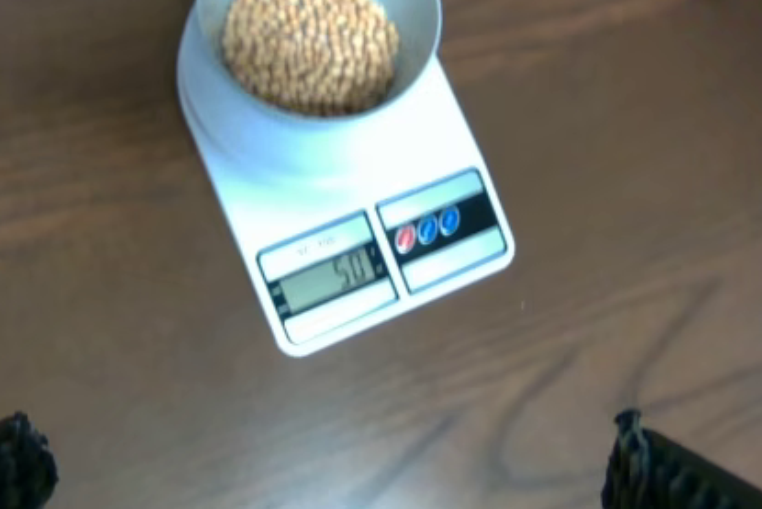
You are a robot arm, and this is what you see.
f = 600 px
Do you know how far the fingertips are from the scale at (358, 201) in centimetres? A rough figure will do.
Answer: roughly 25 cm
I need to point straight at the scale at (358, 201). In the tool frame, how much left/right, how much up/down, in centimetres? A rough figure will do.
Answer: 1 cm to the right, 5 cm down
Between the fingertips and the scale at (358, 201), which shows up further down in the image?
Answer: the fingertips
